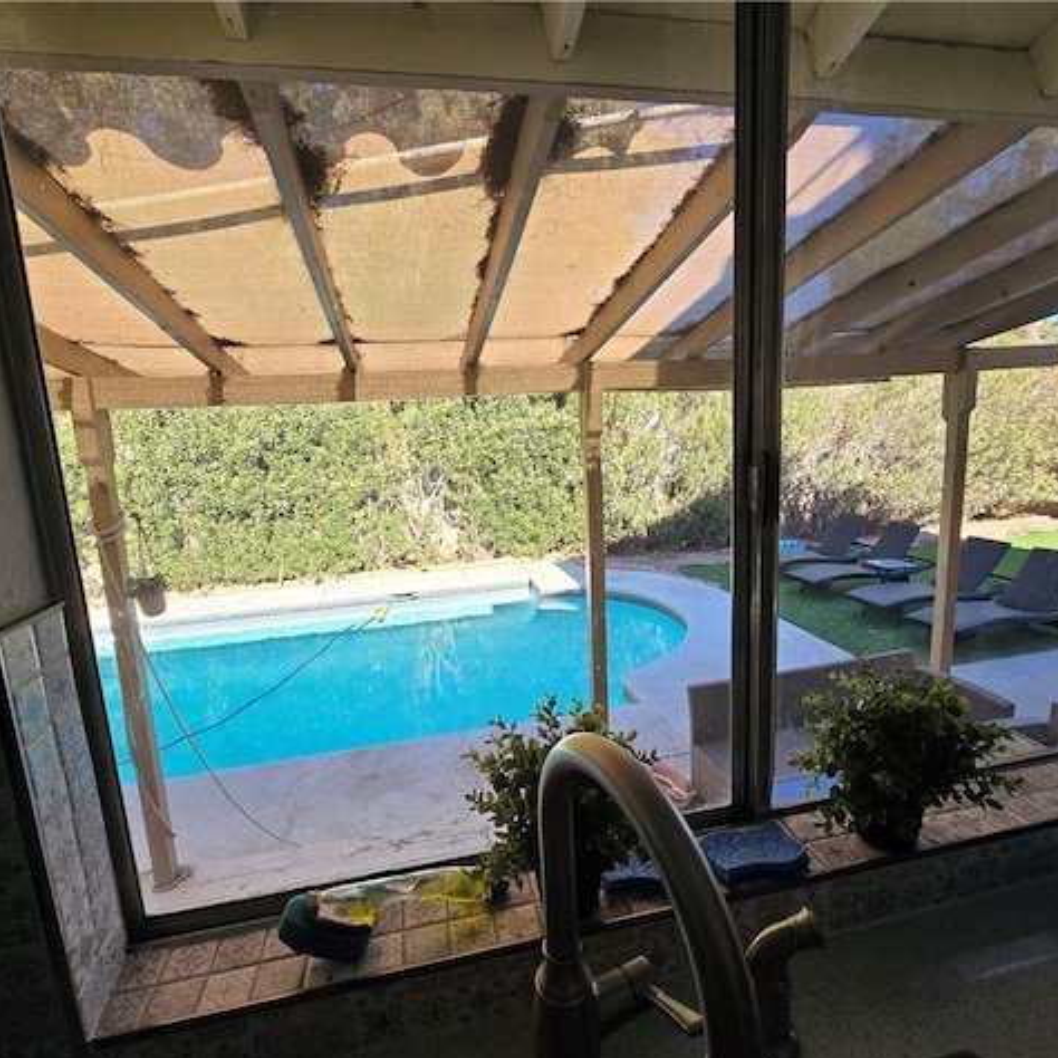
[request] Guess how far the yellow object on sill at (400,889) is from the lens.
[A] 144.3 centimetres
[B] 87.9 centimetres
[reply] [B] 87.9 centimetres
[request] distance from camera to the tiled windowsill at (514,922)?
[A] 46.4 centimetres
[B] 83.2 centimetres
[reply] [B] 83.2 centimetres
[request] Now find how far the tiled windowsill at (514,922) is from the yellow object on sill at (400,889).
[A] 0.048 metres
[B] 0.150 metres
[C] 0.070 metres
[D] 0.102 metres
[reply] [B] 0.150 metres
